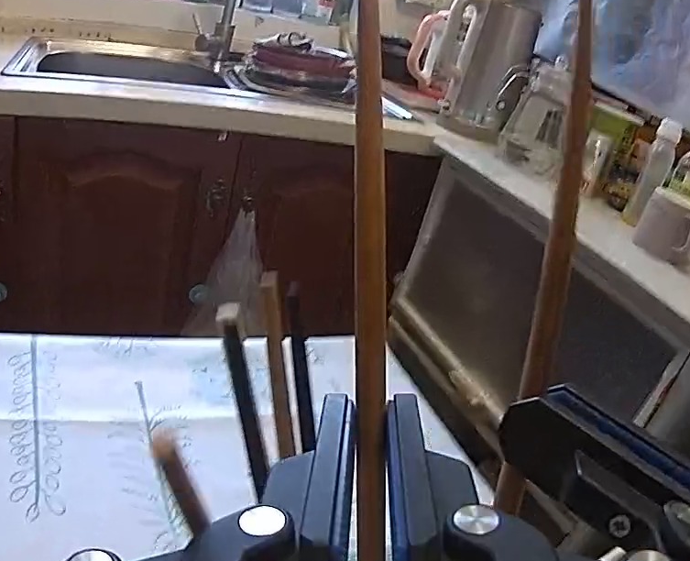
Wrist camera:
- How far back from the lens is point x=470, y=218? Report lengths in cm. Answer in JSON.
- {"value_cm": 101.1}
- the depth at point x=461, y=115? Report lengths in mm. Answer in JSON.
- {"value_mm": 1180}
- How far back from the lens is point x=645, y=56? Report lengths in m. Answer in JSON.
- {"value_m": 1.080}
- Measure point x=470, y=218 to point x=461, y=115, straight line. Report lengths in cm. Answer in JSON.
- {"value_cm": 30.0}
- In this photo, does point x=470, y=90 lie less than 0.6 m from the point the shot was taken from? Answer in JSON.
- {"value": false}
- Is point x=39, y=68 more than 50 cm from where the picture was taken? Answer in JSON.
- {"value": true}
